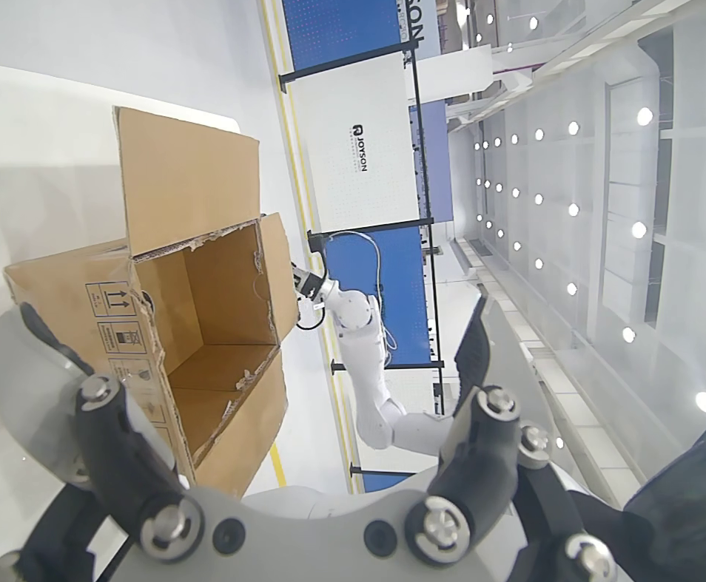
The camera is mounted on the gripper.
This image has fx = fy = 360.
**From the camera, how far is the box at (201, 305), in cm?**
It's roughly 63.0 centimeters from the lens.

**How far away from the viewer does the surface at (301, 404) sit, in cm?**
It's about 293.0 centimeters away.

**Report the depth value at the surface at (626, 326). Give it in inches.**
203.7 inches from the camera.

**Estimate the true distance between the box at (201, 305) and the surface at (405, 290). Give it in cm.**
Roughly 291.7 centimeters.

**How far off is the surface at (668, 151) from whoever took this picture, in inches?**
The surface at (668, 151) sits about 169.5 inches away.

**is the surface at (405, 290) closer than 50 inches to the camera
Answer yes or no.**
No

